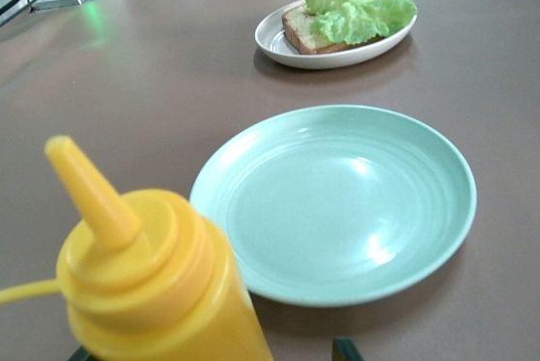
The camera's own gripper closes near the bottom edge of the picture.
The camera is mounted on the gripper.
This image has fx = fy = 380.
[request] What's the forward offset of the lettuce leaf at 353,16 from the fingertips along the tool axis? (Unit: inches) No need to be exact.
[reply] 12 inches
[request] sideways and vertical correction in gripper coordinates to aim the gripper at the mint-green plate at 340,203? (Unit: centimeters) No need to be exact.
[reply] 8 centimeters right, then 5 centimeters up
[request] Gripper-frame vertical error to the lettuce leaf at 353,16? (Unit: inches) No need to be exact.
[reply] 10 inches up
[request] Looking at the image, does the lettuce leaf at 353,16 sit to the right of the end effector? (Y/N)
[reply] Y
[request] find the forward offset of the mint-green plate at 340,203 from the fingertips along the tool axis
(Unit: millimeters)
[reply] 126 millimeters
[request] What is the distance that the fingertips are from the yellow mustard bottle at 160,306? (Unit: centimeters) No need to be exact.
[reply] 9 centimeters
